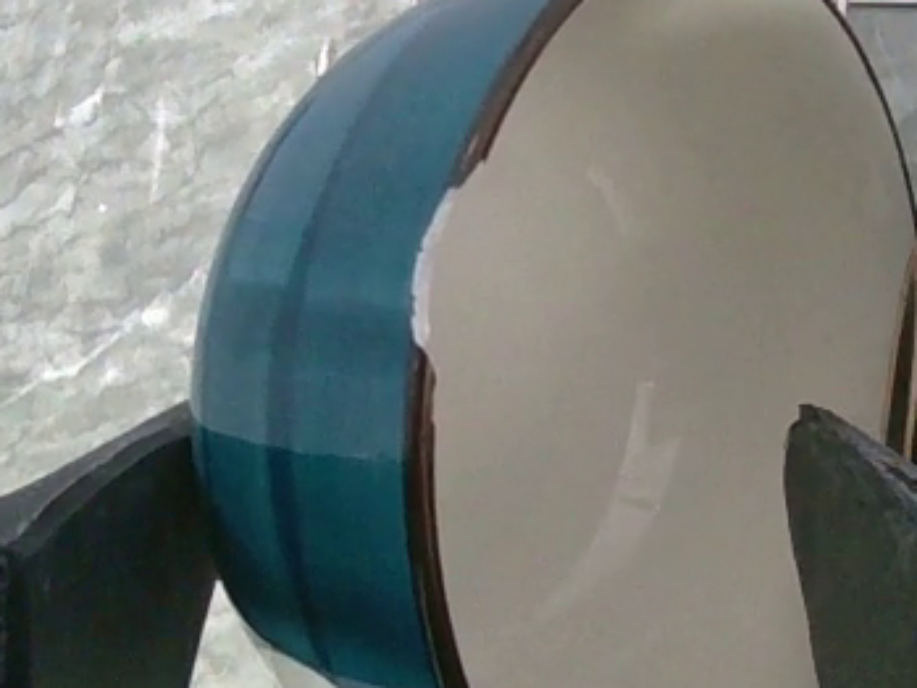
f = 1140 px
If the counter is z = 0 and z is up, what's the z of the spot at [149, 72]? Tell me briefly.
It's 0.000m up.
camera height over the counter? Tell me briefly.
The camera is at 0.253m.
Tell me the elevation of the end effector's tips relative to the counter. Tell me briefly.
The tips are 0.111m up.
